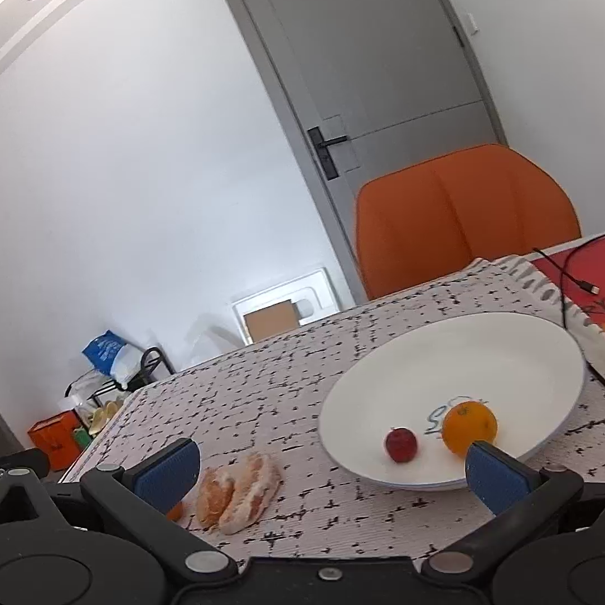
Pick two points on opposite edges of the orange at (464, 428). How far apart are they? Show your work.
Physical size ≈ 3.8 cm
Opposite edges: (443, 442), (492, 412)
Size in pixels = √((492 - 443)² + (442 - 412)²) = 57 px
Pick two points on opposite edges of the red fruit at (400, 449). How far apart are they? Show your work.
Physical size ≈ 2.5 cm
Opposite edges: (400, 427), (400, 463)
Size in pixels = 463 - 427 = 36 px
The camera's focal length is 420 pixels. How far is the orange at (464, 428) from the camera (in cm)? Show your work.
Depth = focal length · physical size / size in pixels = 420 · 3.8 / 57 = 28.0 cm
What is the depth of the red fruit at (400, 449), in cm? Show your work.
Depth = focal length · physical size / size in pixels = 420 · 2.5 / 36 = 29.2 cm
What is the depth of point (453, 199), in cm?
82.4
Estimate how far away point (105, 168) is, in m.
1.660
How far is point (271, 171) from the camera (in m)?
1.667
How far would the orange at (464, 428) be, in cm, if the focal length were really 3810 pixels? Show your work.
Depth = focal length · physical size / size in pixels = 3810 · 3.8 / 57 = 254.0 cm
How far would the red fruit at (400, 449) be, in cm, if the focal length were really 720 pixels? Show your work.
Depth = focal length · physical size / size in pixels = 720 · 2.5 / 36 = 50.0 cm
